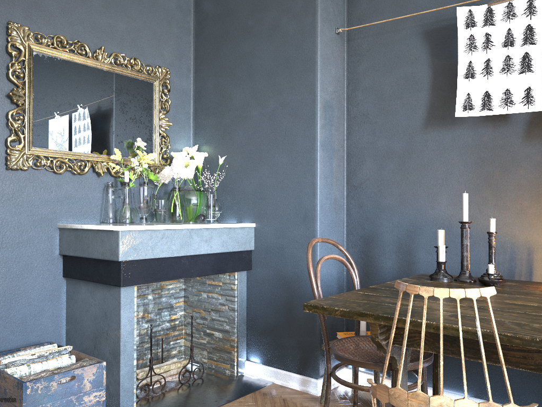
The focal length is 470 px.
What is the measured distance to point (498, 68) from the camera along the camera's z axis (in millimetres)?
2329

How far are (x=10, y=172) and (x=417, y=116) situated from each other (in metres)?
2.23

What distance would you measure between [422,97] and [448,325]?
5.52 ft

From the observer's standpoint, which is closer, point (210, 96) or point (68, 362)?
point (68, 362)

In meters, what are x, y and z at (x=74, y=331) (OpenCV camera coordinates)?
(-1.10, 0.71, 2.63)

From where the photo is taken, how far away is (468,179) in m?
2.50

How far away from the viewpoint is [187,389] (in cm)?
276

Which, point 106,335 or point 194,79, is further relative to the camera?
point 194,79

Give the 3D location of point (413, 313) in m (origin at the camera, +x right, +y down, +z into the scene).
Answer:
(0.44, 0.34, 1.46)

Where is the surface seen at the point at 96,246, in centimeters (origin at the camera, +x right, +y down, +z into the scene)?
(-90, 22, 243)

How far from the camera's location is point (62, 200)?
2699 millimetres

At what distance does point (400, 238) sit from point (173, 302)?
5.20ft

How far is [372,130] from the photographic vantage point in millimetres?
2863

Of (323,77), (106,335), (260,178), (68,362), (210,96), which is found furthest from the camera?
(210,96)

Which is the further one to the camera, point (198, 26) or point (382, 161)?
point (198, 26)

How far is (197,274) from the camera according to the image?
8.86ft

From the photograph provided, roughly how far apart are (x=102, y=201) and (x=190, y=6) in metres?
1.58

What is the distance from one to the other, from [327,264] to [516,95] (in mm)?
1331

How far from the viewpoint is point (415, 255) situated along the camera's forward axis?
8.78 ft

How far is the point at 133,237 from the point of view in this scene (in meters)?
2.35

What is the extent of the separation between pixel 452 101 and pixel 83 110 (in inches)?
82.4

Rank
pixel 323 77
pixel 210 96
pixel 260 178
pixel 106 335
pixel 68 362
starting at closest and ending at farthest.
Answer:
pixel 68 362 < pixel 106 335 < pixel 323 77 < pixel 260 178 < pixel 210 96

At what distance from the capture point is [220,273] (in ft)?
9.32
